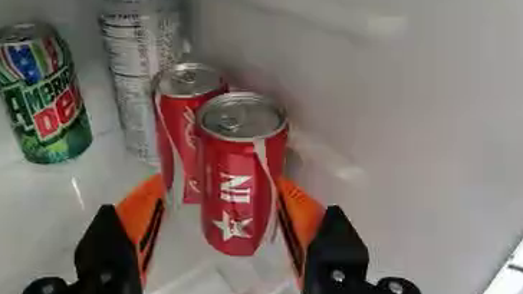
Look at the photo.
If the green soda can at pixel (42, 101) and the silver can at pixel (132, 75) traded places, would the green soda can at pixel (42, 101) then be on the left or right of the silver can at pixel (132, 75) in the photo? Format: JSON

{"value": "right"}

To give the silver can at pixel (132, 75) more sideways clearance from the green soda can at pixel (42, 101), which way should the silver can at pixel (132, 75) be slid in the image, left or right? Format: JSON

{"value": "right"}

